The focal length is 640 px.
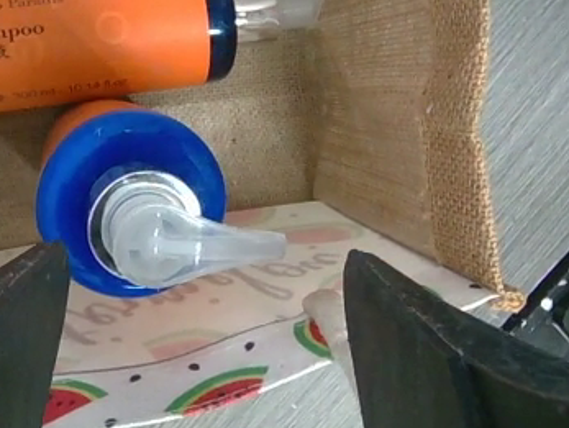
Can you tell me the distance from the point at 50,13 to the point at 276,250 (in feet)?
0.49

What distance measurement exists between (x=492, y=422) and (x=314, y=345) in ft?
0.42

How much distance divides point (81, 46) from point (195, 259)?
0.454 feet

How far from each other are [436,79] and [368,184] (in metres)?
0.07

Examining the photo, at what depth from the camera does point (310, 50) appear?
0.32 meters

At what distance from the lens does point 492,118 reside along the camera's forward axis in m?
0.38

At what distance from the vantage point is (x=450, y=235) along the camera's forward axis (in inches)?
8.63

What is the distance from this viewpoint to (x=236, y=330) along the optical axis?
0.706 ft

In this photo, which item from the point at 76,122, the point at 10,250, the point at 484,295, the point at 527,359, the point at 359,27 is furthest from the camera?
the point at 10,250

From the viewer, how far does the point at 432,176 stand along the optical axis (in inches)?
8.72

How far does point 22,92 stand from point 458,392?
0.21 metres

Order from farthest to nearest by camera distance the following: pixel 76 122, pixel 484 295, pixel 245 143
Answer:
pixel 245 143 → pixel 76 122 → pixel 484 295

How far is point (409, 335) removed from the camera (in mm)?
103

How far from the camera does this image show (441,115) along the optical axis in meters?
0.21

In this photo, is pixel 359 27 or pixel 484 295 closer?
pixel 484 295

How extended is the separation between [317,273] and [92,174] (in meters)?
0.10

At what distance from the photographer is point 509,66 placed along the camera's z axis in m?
0.37

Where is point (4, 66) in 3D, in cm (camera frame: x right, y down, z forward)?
(-10.7, -5.6, 23.3)

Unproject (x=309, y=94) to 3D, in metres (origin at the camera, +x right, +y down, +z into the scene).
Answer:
(0.012, -0.062, 0.333)

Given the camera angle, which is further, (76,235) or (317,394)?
(317,394)

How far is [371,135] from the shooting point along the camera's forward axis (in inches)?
10.35

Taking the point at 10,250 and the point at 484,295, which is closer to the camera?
the point at 484,295

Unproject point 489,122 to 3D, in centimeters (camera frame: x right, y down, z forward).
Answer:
(11.6, -5.3, 37.8)
